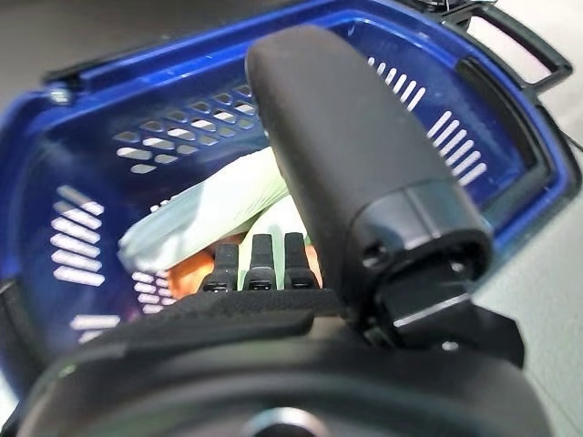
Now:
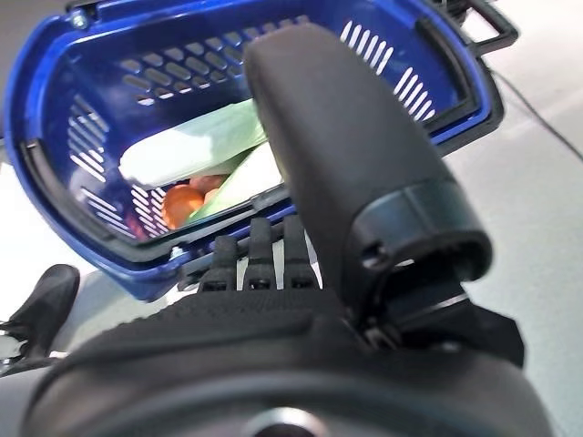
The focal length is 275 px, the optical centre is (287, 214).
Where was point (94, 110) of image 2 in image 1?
[84, 197]
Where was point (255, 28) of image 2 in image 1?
hidden
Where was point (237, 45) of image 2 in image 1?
[248, 97]
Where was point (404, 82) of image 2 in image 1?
[442, 129]
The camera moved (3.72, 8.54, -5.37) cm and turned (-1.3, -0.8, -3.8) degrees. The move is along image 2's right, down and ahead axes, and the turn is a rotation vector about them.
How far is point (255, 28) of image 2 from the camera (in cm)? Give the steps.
In image 1: hidden, so can't triangulate
Estimated depth ≈ 38.1 cm
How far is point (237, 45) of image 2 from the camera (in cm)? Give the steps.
In image 1: (248, 97)
Lens distortion: small
Corrected for the turn = (248, 97) rotated by (1.3, 0.8, 3.8) degrees = (260, 88)
Disparity in y = 88 - 45 = 43 px
Pixels from centre = 88 - 214 = -126 px
Depth = (focal length · move down - pixels from centre · move ahead) / disparity = (275 · 8.54 - (-126) · (-5.37)) / 43 = (2348.5 - 676.62) / 43 = 1671.88 / 43 = 38.9 cm
